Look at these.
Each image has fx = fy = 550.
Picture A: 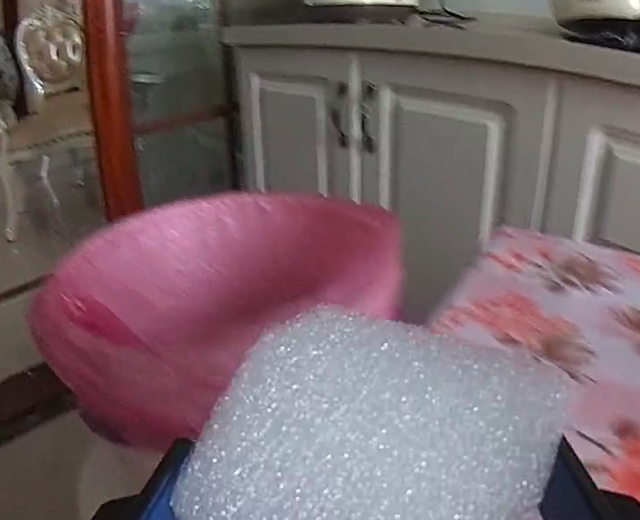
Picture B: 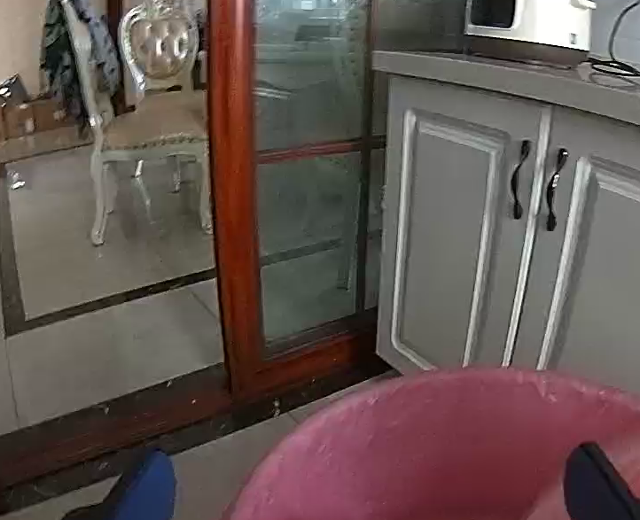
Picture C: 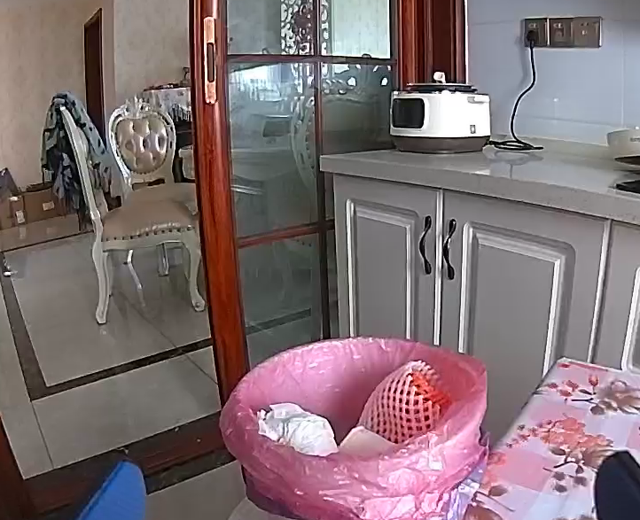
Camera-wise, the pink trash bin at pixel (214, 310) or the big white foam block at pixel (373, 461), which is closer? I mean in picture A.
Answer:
the big white foam block
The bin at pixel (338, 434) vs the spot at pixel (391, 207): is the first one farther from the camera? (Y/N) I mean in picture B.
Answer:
N
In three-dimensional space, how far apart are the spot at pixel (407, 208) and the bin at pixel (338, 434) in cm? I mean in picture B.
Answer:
approximately 85.6 cm
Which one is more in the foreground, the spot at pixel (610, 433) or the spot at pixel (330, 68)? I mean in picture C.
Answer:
the spot at pixel (610, 433)
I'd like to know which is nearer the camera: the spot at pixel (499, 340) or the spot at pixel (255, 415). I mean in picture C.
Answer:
the spot at pixel (255, 415)
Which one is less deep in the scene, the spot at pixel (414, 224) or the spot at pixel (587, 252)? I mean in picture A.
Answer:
the spot at pixel (587, 252)
